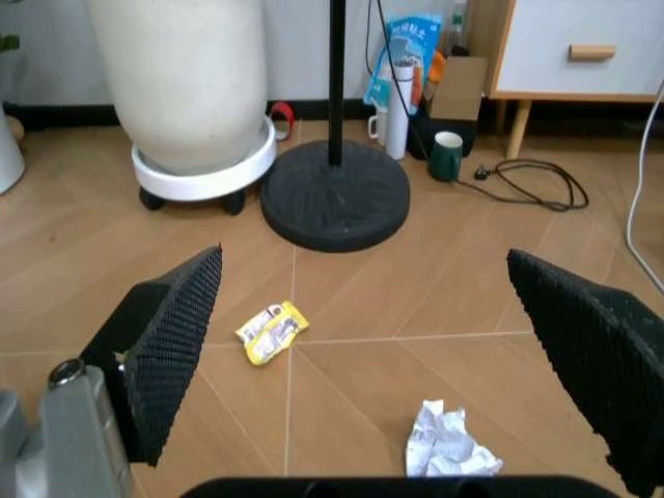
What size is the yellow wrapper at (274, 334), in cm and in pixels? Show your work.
Real size: about 8.4 cm
Edges: (258, 313), (284, 348)
Size in pixels = sqrt((284 - 258)^2 + (348 - 313)^2) = 44 px
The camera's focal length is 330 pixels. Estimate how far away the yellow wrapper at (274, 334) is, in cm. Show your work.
Distance = focal length * real size / size in pixels = 330 * 8.4 / 44 = 63.0 cm
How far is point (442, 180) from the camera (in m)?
1.018
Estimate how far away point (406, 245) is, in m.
0.835
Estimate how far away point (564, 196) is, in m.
0.975
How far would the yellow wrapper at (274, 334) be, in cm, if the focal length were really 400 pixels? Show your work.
Distance = focal length * real size / size in pixels = 400 * 8.4 / 44 = 76.4 cm
